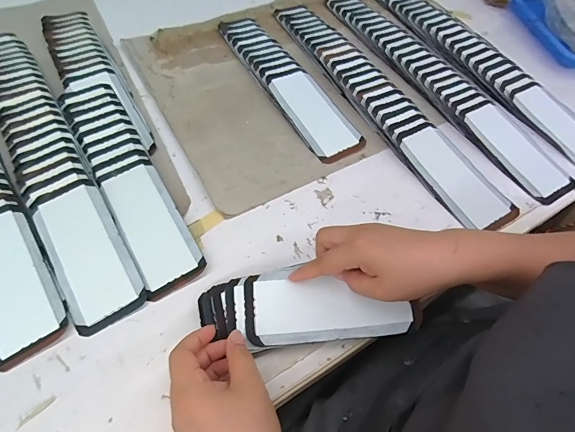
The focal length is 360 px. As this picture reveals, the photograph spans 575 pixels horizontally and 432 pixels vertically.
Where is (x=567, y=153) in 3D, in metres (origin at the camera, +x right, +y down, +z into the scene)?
(0.383, -0.085, 0.494)

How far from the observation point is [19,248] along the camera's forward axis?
0.373 metres

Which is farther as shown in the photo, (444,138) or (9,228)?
(444,138)

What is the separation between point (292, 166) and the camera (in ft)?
1.512

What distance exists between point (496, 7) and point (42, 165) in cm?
78.3

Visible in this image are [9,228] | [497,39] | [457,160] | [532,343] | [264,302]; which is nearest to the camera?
[532,343]

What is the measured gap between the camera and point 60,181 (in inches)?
16.06

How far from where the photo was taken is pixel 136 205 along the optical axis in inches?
16.01

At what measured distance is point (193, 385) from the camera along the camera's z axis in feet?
0.848

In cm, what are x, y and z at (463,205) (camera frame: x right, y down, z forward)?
(21.2, -1.2, 43.7)

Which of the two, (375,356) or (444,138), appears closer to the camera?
(375,356)

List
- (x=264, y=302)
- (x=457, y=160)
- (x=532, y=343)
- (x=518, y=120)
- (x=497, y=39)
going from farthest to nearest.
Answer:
1. (x=497, y=39)
2. (x=518, y=120)
3. (x=457, y=160)
4. (x=264, y=302)
5. (x=532, y=343)

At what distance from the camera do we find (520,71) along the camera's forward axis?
56.0 cm

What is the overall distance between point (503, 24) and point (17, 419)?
86.2 centimetres

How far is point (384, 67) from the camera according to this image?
56.9 centimetres

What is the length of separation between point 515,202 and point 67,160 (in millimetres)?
545

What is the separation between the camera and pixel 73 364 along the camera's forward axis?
0.331m

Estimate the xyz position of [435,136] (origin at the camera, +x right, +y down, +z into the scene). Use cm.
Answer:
(19.7, -10.6, 48.2)

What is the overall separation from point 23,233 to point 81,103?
0.195 meters

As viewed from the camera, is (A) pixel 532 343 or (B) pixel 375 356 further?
(B) pixel 375 356

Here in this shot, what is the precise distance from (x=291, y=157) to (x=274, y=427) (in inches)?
12.29

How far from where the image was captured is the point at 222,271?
0.382 metres

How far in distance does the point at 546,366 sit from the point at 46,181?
48.1 cm
